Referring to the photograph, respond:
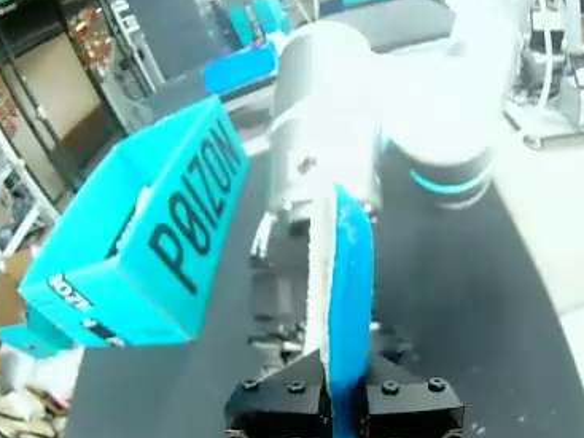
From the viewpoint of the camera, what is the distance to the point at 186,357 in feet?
1.270

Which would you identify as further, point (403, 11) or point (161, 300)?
point (403, 11)

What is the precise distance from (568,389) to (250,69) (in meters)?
1.418

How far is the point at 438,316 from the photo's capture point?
0.987 feet

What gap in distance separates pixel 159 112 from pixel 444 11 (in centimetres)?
140.1

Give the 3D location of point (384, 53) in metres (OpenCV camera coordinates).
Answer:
(0.300, -0.583, 1.042)

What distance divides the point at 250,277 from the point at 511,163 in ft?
4.976

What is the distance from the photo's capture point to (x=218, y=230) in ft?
1.690

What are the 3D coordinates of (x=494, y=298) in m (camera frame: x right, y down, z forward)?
(0.200, 0.080, 0.286)

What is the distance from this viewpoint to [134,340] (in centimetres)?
42.3

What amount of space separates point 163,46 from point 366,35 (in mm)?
998

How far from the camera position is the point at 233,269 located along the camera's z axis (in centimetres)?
46.9

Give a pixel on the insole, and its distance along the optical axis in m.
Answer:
[341, 289], 0.097 m

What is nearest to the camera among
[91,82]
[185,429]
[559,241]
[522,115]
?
[185,429]

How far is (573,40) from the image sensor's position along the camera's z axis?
3.926 ft

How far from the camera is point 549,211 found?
1.110 metres

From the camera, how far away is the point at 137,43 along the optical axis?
10.013 feet

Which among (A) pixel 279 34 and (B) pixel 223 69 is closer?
(B) pixel 223 69
